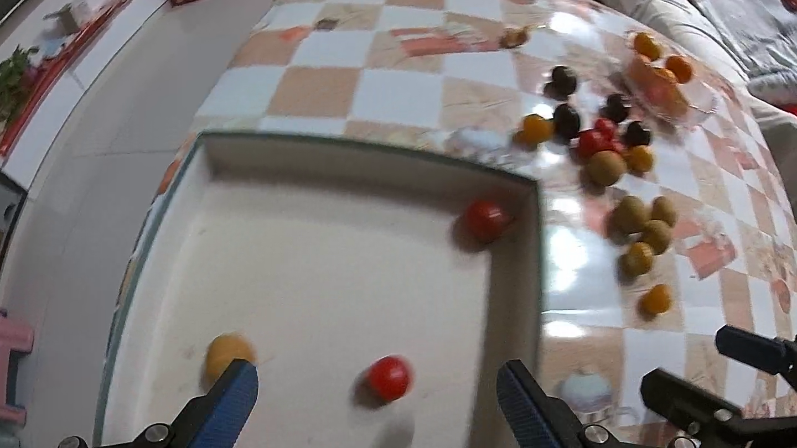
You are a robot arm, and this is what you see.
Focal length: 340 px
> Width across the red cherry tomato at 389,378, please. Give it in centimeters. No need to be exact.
About 2 cm, judging by the image.
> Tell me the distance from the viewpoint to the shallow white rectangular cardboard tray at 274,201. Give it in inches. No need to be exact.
Somewhere near 8 in.
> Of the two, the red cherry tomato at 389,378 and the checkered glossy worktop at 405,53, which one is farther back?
the checkered glossy worktop
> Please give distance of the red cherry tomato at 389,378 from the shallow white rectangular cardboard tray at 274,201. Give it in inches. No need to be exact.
Around 5 in.
